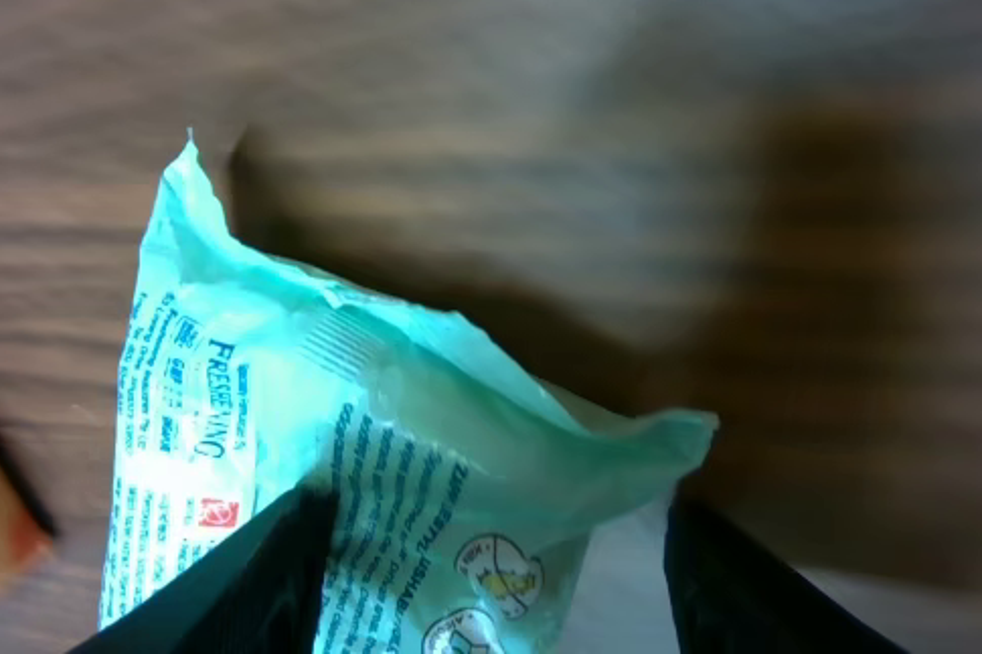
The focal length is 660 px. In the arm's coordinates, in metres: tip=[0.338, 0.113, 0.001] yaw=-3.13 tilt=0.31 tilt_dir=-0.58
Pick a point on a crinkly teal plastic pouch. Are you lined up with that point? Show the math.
Crinkly teal plastic pouch: at (300, 381)
Where the gripper would land: (498, 528)
Gap right in the picture ≈ -0.028 m
Gap up in the picture ≈ 0.021 m
Picture right, in the arm's axes = (cos(yaw), sin(yaw)) = (cos(-3.13), sin(-3.13)) = (-1.000, -0.012)
Picture up, in the arm's axes = (-sin(yaw), cos(yaw)) = (0.012, -1.000)
Move = gap right × picture right + gap up × picture up = -0.028 × (-1.000, -0.012) + 0.021 × (0.012, -1.000) = (0.028, -0.021) m
Target = tip + move = (0.338, 0.113) + (0.028, -0.021) = (0.366, 0.092) m
Length of the move = √(0.028² + (-0.021)²) = 0.035 m
Lined up (within 0.02 m)? 0.035 ≥ 0.02, so no
